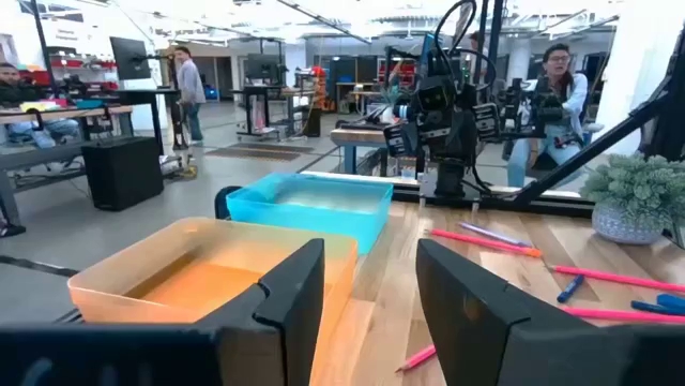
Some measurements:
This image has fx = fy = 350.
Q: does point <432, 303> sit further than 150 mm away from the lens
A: no
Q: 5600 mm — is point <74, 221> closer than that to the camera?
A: yes
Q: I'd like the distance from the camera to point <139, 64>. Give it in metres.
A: 3.356 m
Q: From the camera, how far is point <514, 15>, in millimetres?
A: 4017 mm
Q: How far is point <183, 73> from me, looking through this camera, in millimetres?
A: 3900 mm
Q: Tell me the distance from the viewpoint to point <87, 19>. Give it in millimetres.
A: 3786 mm
